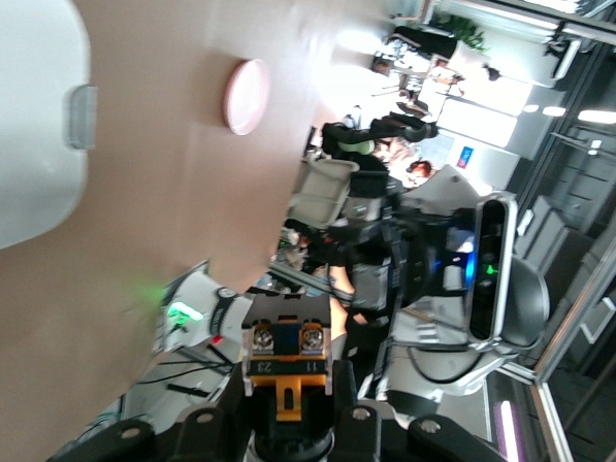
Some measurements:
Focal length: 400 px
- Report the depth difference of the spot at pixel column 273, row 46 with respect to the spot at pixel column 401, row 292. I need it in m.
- 0.74 metres.
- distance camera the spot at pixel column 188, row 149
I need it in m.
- 0.84 metres.
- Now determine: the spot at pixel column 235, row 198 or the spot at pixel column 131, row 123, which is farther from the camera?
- The spot at pixel column 235, row 198.
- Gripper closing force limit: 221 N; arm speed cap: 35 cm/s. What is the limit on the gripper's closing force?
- 221 N
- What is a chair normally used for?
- Sitting on
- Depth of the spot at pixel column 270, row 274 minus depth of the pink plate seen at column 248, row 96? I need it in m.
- 0.78 metres.
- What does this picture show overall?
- A sideways view from a robot's gripper of a brown surface with a round pink item and a white object on it, with robotic equipment and people in a bright room behind.
